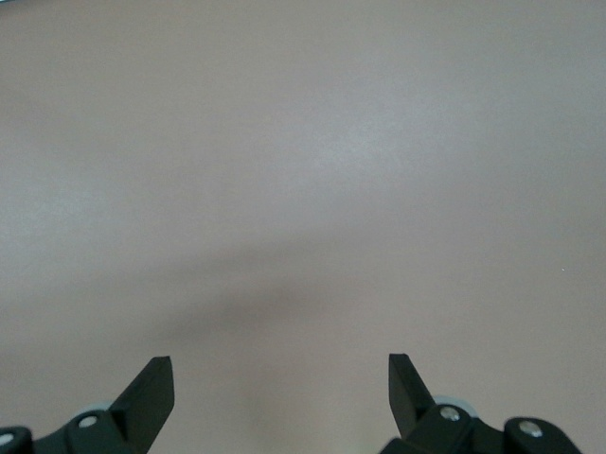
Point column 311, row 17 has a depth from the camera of 0.571 meters.
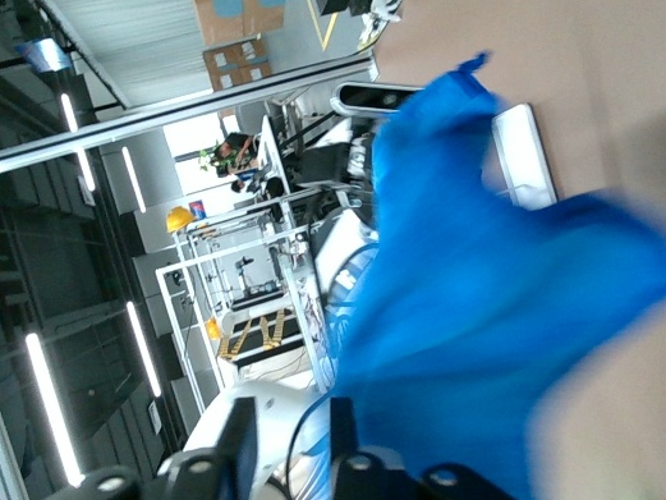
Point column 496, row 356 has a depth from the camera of 0.178 meters.
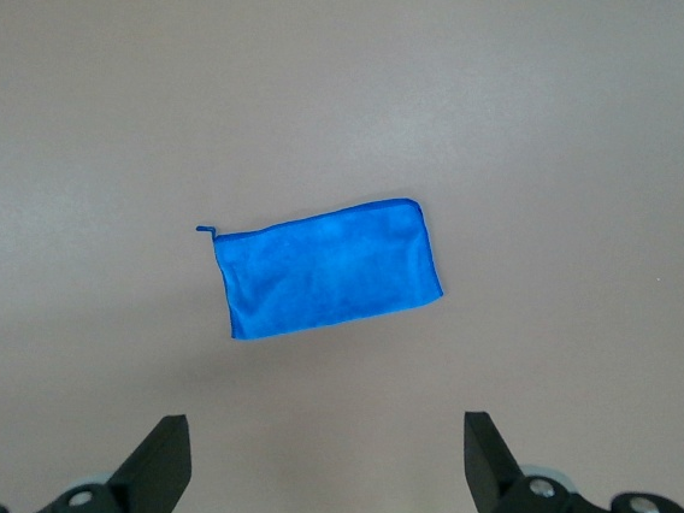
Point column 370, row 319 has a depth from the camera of 0.640 meters.
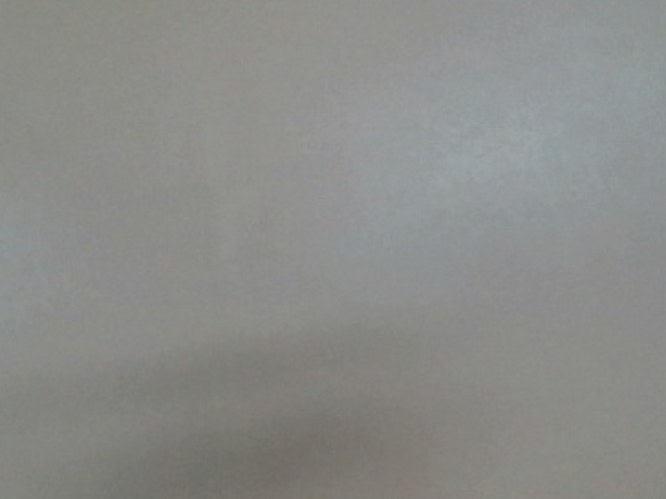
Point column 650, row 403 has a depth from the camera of 0.591 meters.
